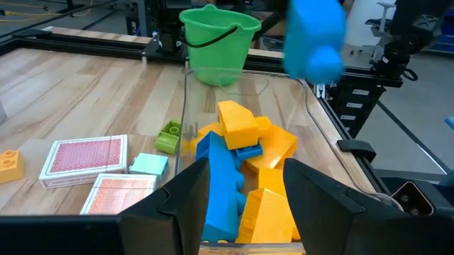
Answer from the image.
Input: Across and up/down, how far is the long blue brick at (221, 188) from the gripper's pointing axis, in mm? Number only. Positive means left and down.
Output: (18, 83)
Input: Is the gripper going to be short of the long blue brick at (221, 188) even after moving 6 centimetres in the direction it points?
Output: Yes.
